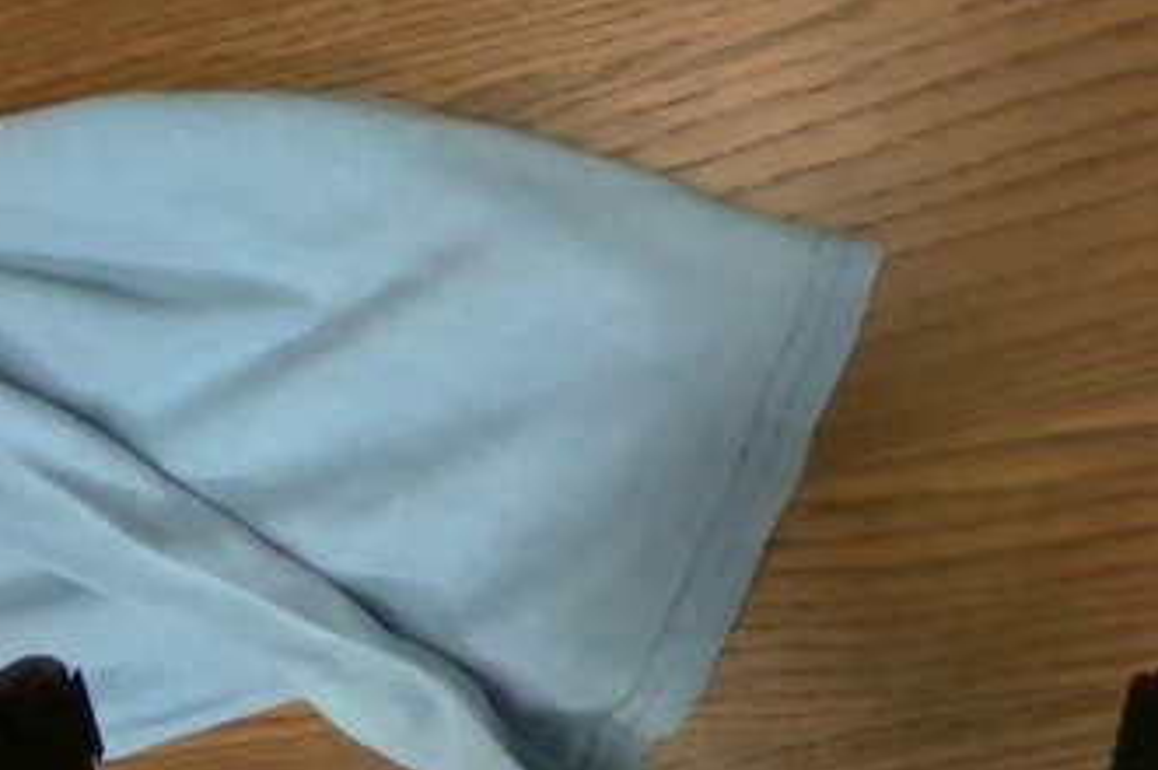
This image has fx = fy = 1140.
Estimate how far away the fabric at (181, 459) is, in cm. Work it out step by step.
True span ~ 18.5 cm
Edge pixels: (177, 95), (185, 729)
Span in pixels = sqrt((185 - 177)**2 + (729 - 95)**2) = 634 px
Depth = focal length * true span / span in pixels = 1140 * 18.5 / 634 = 33.3 cm
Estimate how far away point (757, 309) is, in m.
0.31
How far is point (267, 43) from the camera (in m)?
0.32
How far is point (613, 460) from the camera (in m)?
0.31
